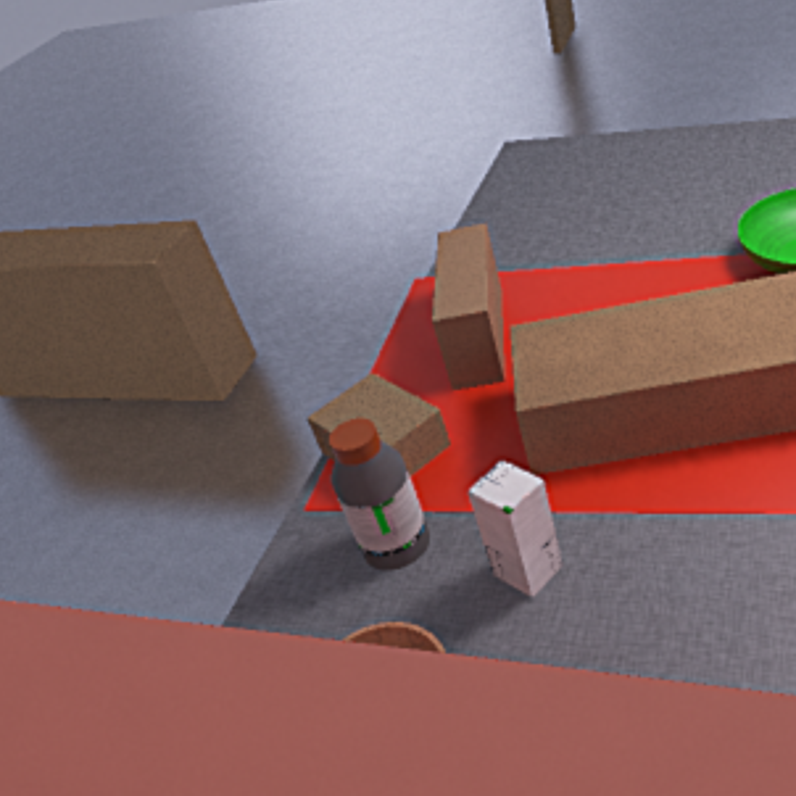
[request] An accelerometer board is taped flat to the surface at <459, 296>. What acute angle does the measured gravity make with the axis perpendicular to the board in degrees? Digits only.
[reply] 0
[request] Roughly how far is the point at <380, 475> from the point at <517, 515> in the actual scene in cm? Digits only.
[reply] 9.6
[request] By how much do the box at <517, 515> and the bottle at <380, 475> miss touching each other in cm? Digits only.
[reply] 5.6
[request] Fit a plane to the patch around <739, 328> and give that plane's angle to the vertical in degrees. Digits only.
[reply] 90
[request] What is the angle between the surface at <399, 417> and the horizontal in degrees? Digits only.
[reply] 1
